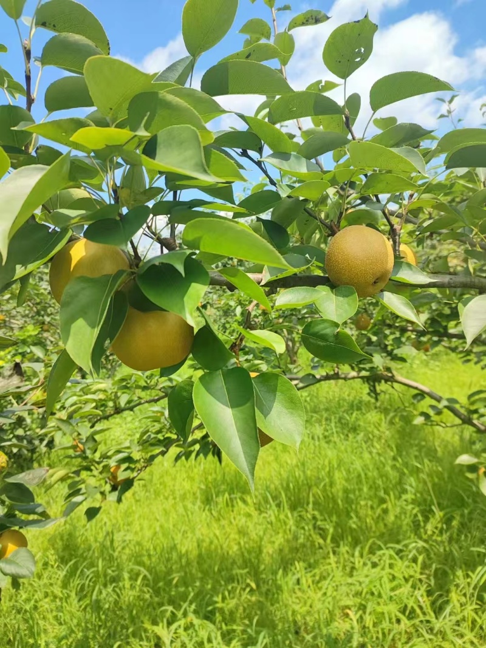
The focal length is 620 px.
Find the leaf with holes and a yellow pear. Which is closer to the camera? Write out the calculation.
Leaf with holes: at (349, 47), depth: about 80.8 cm
Yellow pear: at (153, 340), depth: about 63.8 cm
Comparison: 63.8 < 80.8
Answer: yellow pear
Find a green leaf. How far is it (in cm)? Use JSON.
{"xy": [231, 416], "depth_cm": 58.9}
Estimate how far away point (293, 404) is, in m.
0.635
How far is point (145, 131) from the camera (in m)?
0.560
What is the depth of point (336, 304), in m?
0.727
